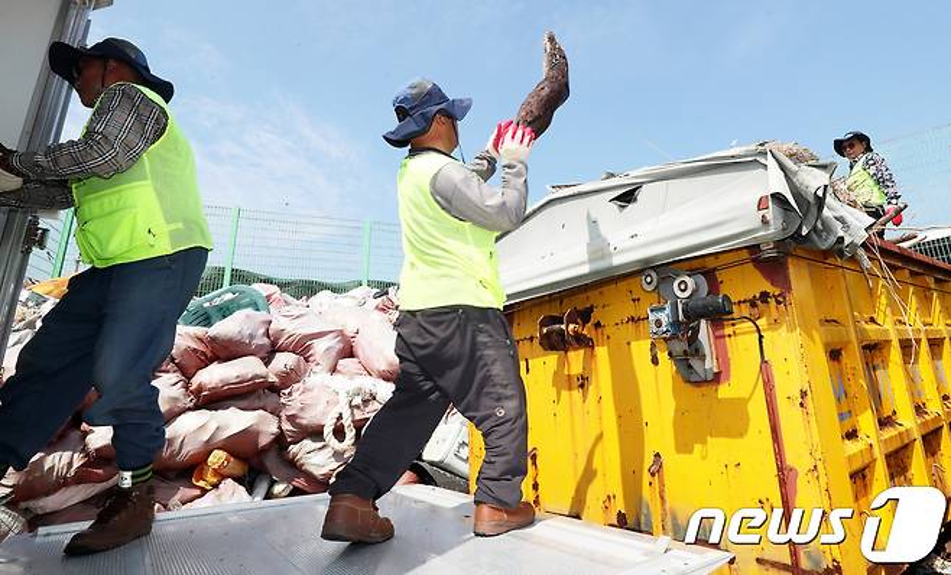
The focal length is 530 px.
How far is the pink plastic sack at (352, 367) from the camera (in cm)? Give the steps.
Edges: (334, 373), (370, 374)
True size ~ 24.7 cm
Size in pixels = sqrt((370 - 334)**2 + (374 - 373)**2) = 36 px
Depth = focal length * true size / size in pixels = 530 * 24.7 / 36 = 363.6 cm
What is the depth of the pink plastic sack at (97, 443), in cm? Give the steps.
Edges: (100, 425), (100, 458)
True size ~ 16.3 cm
Size in pixels = 458 - 425 = 33 px
Depth = focal length * true size / size in pixels = 530 * 16.3 / 33 = 261.8 cm
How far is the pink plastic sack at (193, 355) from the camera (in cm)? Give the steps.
Edges: (191, 326), (191, 378)
True size ~ 31.9 cm
Size in pixels = 378 - 326 = 52 px
Depth = focal length * true size / size in pixels = 530 * 31.9 / 52 = 325.1 cm
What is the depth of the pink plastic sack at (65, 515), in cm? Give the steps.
Edges: (31, 526), (100, 506)
True size ~ 34.8 cm
Size in pixels = sqrt((100 - 31)**2 + (526 - 506)**2) = 72 px
Depth = focal length * true size / size in pixels = 530 * 34.8 / 72 = 256.2 cm
